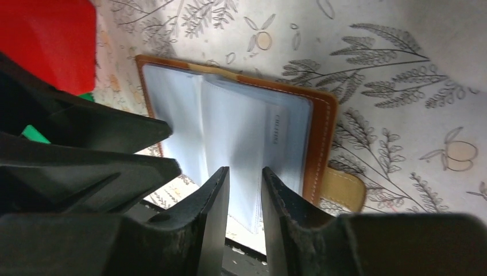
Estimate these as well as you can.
> what is distance of the tan strap at [344, 190] to the camera
Approx. 13.6 centimetres.
> What does the tan strap at [344, 190] measure across?
Approx. 2.3 centimetres.
